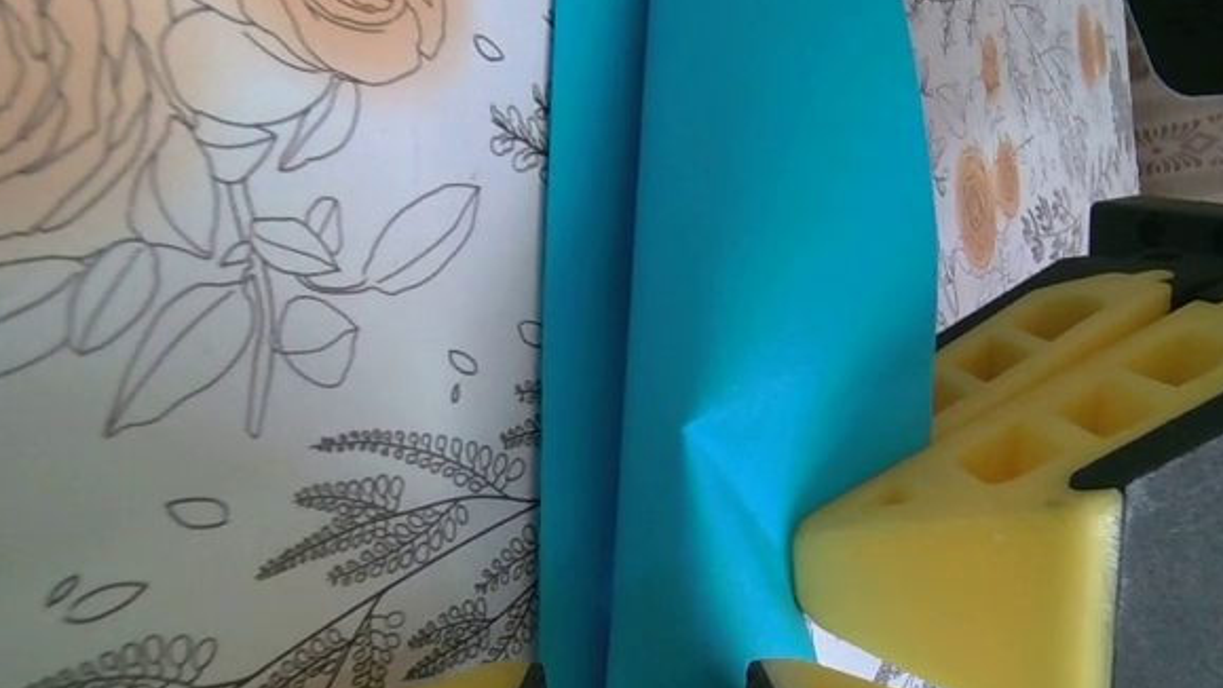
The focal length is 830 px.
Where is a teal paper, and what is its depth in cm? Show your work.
Location: (782, 313)
Opposite edges: (628, 385), (927, 404)
Size in the image = sqrt((927 - 628)^2 + (404 - 385)^2) = 300 px
Real size ≈ 4.0 cm
Distance from the camera = focal length * real size / size in the image = 830 * 4.0 / 300 = 11.1 cm
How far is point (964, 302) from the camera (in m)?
0.249
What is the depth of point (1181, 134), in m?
0.519
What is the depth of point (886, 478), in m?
0.108
